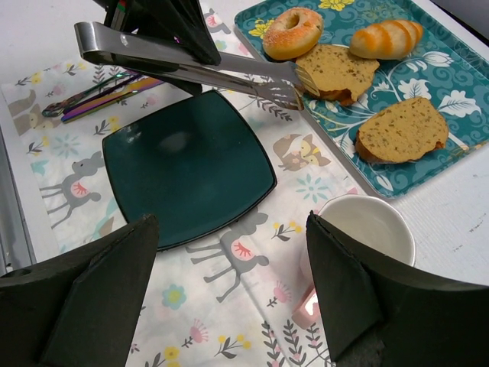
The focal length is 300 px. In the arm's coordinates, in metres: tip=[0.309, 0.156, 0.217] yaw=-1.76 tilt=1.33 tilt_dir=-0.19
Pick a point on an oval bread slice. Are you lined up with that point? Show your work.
Oval bread slice: pixel (404, 130)
Going straight down, the gripper lands at: (241, 281)
Offset right in the image ~ 0.201 m
Offset up in the image ~ 0.176 m
Image right, in the arm's axes = (cos(yaw), sin(yaw)) = (cos(-1.76), sin(-1.76)) = (-0.188, -0.982)
Image up, in the arm's axes = (-sin(yaw), cos(yaw)) = (0.982, -0.188)
Move = offset right * image right + offset up * image up = 0.201 * (-0.188, -0.982) + 0.176 * (0.982, -0.188) = (0.135, -0.230) m
Goal = tip + move = (0.309, 0.156) + (0.135, -0.230) = (0.444, -0.074) m
Length of the move = sqrt(0.135**2 + (-0.230)**2) = 0.267 m
Lined up (within 0.02 m)? 0.267 >= 0.02, so no
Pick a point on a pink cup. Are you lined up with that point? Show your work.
Pink cup: pixel (367, 230)
Going straight down, the gripper lands at: (241, 281)
Offset right in the image ~ 0.108 m
Offset up in the image ~ 0.028 m
Image right, in the arm's axes = (cos(yaw), sin(yaw)) = (cos(-1.76), sin(-1.76)) = (-0.188, -0.982)
Image up, in the arm's axes = (-sin(yaw), cos(yaw)) = (0.982, -0.188)
Move = offset right * image right + offset up * image up = 0.108 * (-0.188, -0.982) + 0.028 * (0.982, -0.188) = (0.007, -0.111) m
Goal = tip + move = (0.309, 0.156) + (0.007, -0.111) = (0.316, 0.045) m
Length of the move = sqrt(0.007**2 + (-0.111)**2) = 0.111 m
Lined up (within 0.02 m)? 0.111 >= 0.02, so no
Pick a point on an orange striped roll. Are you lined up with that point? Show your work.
Orange striped roll: pixel (386, 37)
Going straight down, the gripper lands at: (241, 281)
Offset right in the image ~ 0.192 m
Offset up in the image ~ 0.305 m
Image right, in the arm's axes = (cos(yaw), sin(yaw)) = (cos(-1.76), sin(-1.76)) = (-0.188, -0.982)
Image up, in the arm's axes = (-sin(yaw), cos(yaw)) = (0.982, -0.188)
Move = offset right * image right + offset up * image up = 0.192 * (-0.188, -0.982) + 0.305 * (0.982, -0.188) = (0.263, -0.246) m
Goal = tip + move = (0.309, 0.156) + (0.263, -0.246) = (0.572, -0.090) m
Length of the move = sqrt(0.263**2 + (-0.246)**2) = 0.360 m
Lined up (within 0.02 m)? 0.360 >= 0.02, so no
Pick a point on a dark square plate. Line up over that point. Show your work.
Dark square plate: pixel (184, 160)
Going straight down, the gripper lands at: (241, 281)
Offset right in the image ~ -0.073 m
Offset up in the image ~ 0.143 m
Image right, in the arm's axes = (cos(yaw), sin(yaw)) = (cos(-1.76), sin(-1.76)) = (-0.188, -0.982)
Image up, in the arm's axes = (-sin(yaw), cos(yaw)) = (0.982, -0.188)
Move = offset right * image right + offset up * image up = -0.073 * (-0.188, -0.982) + 0.143 * (0.982, -0.188) = (0.154, 0.045) m
Goal = tip + move = (0.309, 0.156) + (0.154, 0.045) = (0.463, 0.201) m
Length of the move = sqrt(0.154**2 + 0.045**2) = 0.160 m
Already lined up (within 0.02 m)? 0.160 >= 0.02, so no
